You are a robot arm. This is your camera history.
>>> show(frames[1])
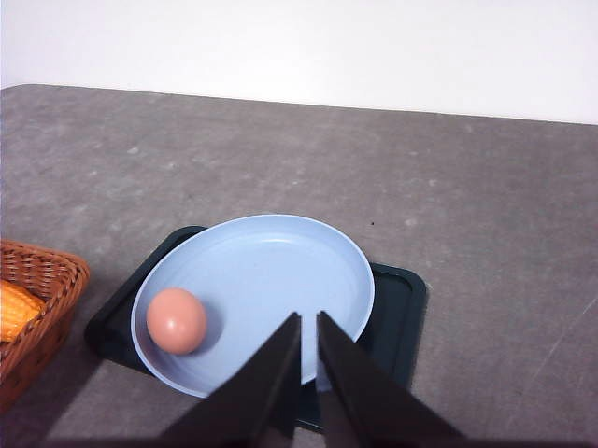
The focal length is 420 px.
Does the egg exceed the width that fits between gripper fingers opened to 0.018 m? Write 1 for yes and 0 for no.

1

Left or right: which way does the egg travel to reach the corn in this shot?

Left.

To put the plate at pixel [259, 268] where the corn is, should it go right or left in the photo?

Left.

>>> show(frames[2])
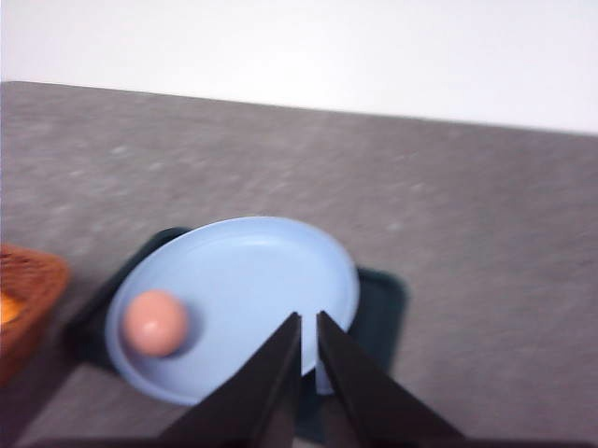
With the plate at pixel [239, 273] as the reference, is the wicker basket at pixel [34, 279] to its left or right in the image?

Left.

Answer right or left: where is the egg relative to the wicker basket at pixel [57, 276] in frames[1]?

Right.

